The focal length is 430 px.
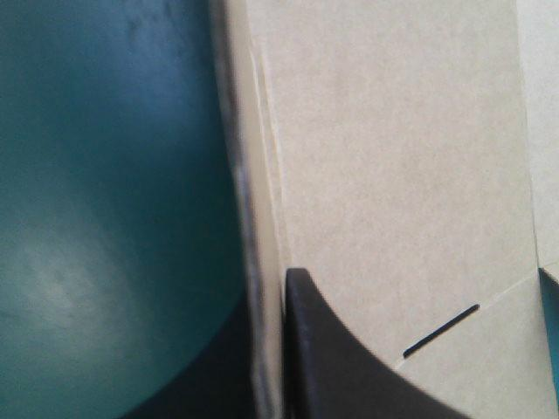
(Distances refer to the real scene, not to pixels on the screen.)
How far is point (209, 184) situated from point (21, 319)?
0.118 m

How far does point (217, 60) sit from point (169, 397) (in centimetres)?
18.7

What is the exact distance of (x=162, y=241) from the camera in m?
0.228

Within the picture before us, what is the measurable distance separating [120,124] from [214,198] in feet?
0.196

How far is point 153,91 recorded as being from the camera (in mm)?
217

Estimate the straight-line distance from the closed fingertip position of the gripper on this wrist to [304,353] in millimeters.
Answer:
43

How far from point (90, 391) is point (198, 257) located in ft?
0.303

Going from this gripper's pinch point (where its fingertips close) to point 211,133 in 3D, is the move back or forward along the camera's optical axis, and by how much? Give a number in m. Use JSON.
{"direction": "forward", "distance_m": 0.105}

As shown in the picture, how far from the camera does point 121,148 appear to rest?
219mm

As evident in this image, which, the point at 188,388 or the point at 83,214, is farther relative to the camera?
the point at 83,214

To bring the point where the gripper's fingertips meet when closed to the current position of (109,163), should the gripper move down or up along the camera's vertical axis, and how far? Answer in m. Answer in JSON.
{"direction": "up", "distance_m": 0.044}

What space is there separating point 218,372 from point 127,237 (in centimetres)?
16.9

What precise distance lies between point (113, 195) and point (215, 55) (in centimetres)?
8.9

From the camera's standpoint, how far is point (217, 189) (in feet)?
0.752

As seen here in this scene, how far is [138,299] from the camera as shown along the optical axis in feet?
0.756

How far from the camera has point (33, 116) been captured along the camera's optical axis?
8.29 inches

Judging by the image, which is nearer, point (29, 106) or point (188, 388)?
point (188, 388)

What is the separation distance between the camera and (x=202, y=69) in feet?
0.721

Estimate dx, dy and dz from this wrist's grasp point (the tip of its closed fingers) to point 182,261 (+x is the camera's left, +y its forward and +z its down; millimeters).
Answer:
(52, 111, 8)

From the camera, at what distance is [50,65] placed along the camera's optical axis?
0.208 meters

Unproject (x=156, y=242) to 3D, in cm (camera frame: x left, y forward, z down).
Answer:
(6.3, 22.8, 2.9)

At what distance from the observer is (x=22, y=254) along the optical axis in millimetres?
219

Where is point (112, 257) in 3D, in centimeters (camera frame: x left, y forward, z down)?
(8.5, 22.6, 3.6)

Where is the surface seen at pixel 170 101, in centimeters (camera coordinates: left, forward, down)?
(5.3, 21.9, -4.4)
